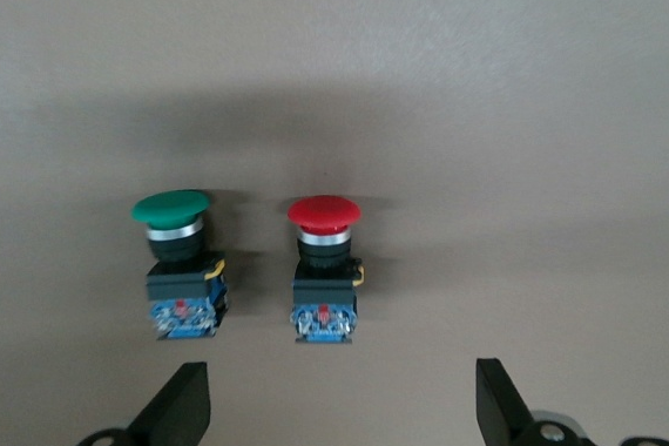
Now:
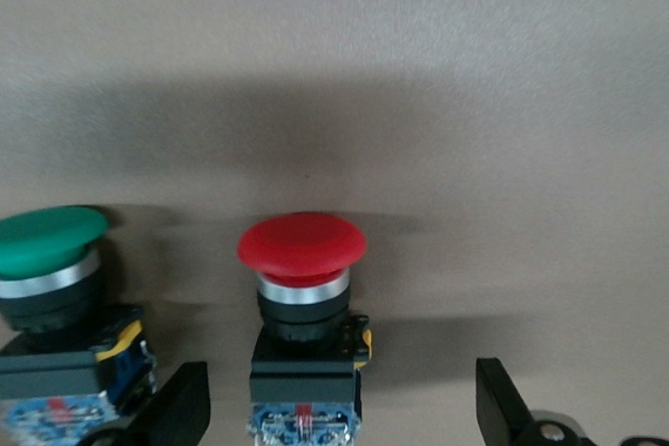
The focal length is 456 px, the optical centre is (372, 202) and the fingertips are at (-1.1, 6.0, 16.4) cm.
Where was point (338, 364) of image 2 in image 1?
[344, 282]
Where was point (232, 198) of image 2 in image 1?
[280, 185]
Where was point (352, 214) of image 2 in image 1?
[352, 196]
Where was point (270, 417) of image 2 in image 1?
[303, 314]
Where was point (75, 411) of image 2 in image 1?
[191, 308]
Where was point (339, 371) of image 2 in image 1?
[345, 286]
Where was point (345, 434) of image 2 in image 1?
[347, 326]
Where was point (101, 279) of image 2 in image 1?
[203, 234]
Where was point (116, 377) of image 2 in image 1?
[211, 292]
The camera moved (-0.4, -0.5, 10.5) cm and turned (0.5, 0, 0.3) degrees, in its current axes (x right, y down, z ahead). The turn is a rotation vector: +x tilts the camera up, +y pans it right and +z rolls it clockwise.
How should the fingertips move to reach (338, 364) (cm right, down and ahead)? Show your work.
In image 1: (344, 282)
Lens distortion: small
Without the rotation = (344, 282) rotated by (-0.5, 0, -0.3) degrees = (344, 286)
Shift in y = 286 − 364 = -78 px
Pixels from centre = 286 − 202 = 84 px
Depth = (focal length × move down − pixels from centre × move ahead) ÷ shift = (456 × (-0.5) − 84 × 10.5) ÷ (-78) = (-228 − 882) ÷ (-78) = -1110 ÷ (-78) = 14.2 cm
Right of the camera = (x − centre x) × depth ÷ focal length = (338 − 372) × 14.2 ÷ 456 = -1.1 cm
Down from the camera = (y − centre y) × depth ÷ focal length = (364 − 202) × 14.2 ÷ 456 = 5.0 cm
Offset = (right, down, depth) − fingertips = (-1.1, 5.0, 14.2) − (-1.1, 6.0, 16.4) = (0.0, -1.0, -2.2) cm
Is that point where the fingertips would close? maybe
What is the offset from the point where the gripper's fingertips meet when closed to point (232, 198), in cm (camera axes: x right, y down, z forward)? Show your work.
In image 1: (280, 185)
Lens distortion: small
Without the rotation = (280, 185) rotated by (-0.5, 0, -0.3) degrees = (280, 189)
Shift in x = 280 − 232 = 48 px
Pixels from centre = 280 − 372 = -92 px
Depth = (focal length × move right − pixels from centre × move ahead) ÷ shift = (456 × (-0.4) − (-92) × 10.5) ÷ 48 = (-182.4 − (-966)) ÷ 48 = 783.6 ÷ 48 = 16.3 cm
Right of the camera = (x − centre x) × depth ÷ focal length = (232 − 372) × 16.3 ÷ 456 = -5.0 cm
Down from the camera = (y − centre y) × depth ÷ focal length = (198 − 202) × 16.3 ÷ 456 = -0.1 cm
Offset = (right, down, depth) − fingertips = (-5.0, -0.1, 16.3) − (-1.1, 6.0, 16.4) = (-3.9, -6.1, -0.1) cm
Is that point where the fingertips would close? no
